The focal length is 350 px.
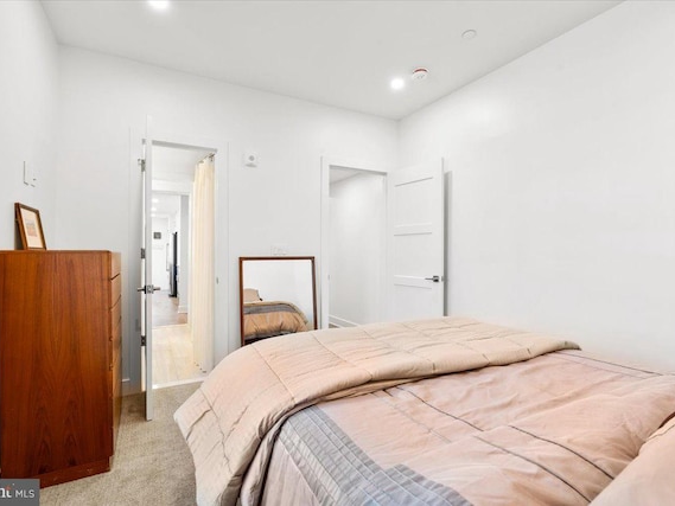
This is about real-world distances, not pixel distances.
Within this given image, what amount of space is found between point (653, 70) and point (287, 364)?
2.62 metres

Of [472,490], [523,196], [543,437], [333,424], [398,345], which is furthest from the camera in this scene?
[523,196]

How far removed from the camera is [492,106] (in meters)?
3.00

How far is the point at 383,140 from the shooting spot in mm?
4016

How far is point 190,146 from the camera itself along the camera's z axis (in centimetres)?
304

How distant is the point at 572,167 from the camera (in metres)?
2.44

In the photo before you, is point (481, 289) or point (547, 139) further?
point (481, 289)

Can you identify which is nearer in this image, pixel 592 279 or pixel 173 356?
pixel 592 279

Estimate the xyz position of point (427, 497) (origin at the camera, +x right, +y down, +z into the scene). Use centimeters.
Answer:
(18, 48, 70)

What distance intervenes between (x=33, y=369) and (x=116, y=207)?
1496 mm

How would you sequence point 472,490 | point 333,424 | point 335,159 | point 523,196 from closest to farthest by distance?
point 472,490, point 333,424, point 523,196, point 335,159

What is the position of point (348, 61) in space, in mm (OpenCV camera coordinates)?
(87, -1559, 2861)

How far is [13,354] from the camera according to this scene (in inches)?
63.2

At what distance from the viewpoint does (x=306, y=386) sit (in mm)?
1232

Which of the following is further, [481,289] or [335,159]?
[335,159]

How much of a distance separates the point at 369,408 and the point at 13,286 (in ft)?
5.59

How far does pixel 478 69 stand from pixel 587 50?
0.81 metres

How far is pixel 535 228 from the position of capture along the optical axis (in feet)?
8.76

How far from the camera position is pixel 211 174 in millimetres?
3365

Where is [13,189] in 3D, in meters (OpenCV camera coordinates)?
(-1.65, -0.33, 1.79)

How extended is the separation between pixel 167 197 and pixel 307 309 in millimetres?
5034

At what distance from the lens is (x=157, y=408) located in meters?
2.62

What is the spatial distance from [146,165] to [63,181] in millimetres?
760
